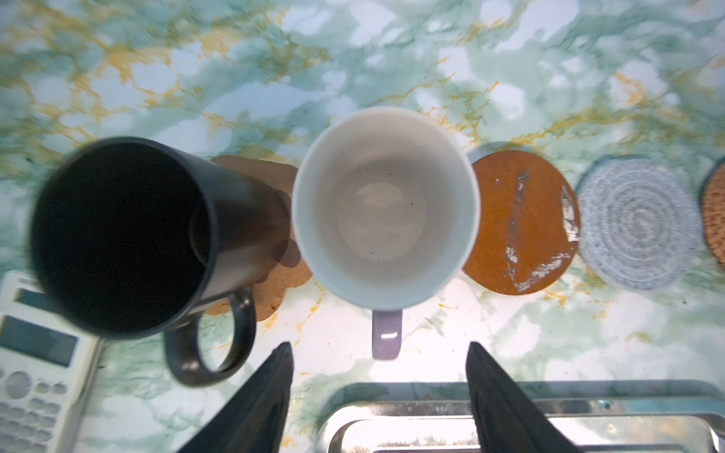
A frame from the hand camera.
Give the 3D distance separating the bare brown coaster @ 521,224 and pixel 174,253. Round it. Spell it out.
twenty-six centimetres
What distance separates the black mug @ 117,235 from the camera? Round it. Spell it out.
fourteen centimetres
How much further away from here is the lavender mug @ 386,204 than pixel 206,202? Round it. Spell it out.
ten centimetres
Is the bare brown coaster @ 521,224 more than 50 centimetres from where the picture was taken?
no
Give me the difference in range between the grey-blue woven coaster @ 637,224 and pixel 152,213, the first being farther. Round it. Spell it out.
six centimetres
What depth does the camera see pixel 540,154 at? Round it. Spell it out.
twenty-two centimetres
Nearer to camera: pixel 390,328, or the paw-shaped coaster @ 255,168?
pixel 390,328
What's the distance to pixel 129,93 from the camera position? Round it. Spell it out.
twenty-one centimetres
